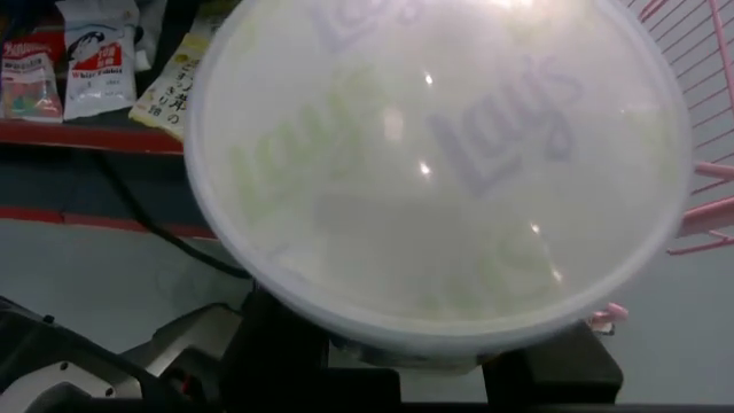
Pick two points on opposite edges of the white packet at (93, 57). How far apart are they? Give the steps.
True span: about 11.4 cm
Endpoints: (69, 59), (133, 55)
Span in pixels = sqrt((133 - 69)^2 + (59 - 55)^2) = 64 px
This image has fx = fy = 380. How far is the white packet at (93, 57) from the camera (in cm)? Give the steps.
Depth = focal length * true span / span in pixels = 380 * 11.4 / 64 = 67.7 cm
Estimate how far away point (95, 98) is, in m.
0.656
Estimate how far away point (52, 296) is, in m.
1.104
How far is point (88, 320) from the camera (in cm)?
107.6
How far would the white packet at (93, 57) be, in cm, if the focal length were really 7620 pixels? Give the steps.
Depth = focal length * true span / span in pixels = 7620 * 11.4 / 64 = 1357.3 cm
